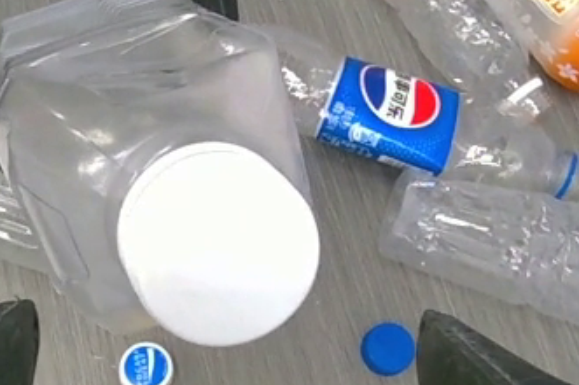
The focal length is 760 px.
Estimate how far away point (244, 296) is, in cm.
15.7
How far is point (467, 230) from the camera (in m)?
0.428
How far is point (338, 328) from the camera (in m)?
0.453
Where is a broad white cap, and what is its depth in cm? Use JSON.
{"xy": [217, 242], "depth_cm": 15.4}
